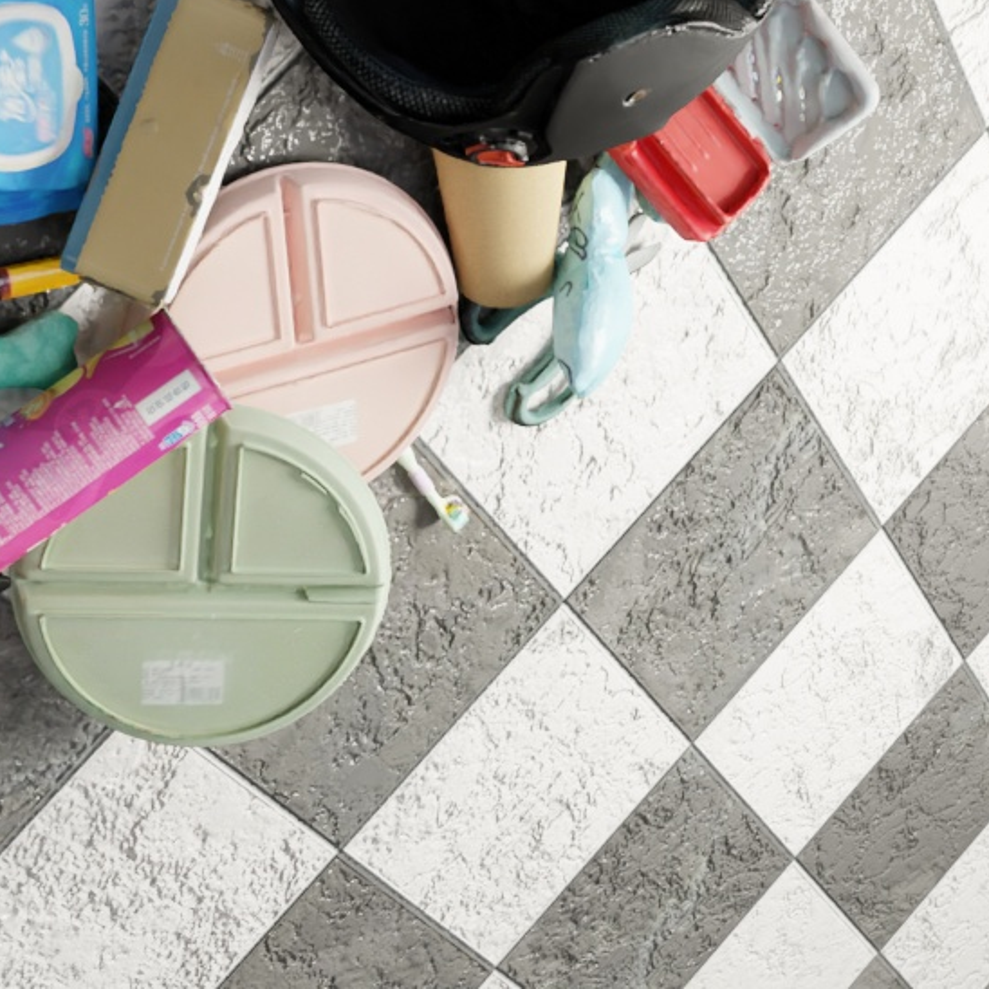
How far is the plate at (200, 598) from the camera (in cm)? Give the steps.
Opposite edges: (68, 698), (370, 488)
Actual span ≈ 22.0 cm
Span in pixels = √((370 − 68)² + (698 − 488)²) = 368 px
Focal length ≈ 1660 px
Depth = focal length × actual span ÷ span in pixels = 1660 × 22.0 ÷ 368 = 99.2 cm
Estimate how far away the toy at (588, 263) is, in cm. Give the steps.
Opposite edges: (601, 160), (590, 394)
Actual span ≈ 14.9 cm
Span in pixels = √((601 − 590)² + (394 − 160)²) = 234 px
Depth = focal length × actual span ÷ span in pixels = 1660 × 14.9 ÷ 234 = 105.7 cm
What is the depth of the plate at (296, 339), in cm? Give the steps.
Opposite edges: (203, 233), (451, 369)
Actual span ≈ 17.2 cm
Span in pixels = √((451 − 203)² + (369 − 233)²) = 283 px
Depth = focal length × actual span ÷ span in pixels = 1660 × 17.2 ÷ 283 = 100.9 cm
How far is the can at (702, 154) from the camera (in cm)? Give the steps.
Opposite edges: (642, 137), (720, 233)
Actual span ≈ 8.2 cm
Span in pixels = √((720 − 642)² + (233 − 137)²) = 124 px
Depth = focal length × actual span ÷ span in pixels = 1660 × 8.2 ÷ 124 = 109.8 cm
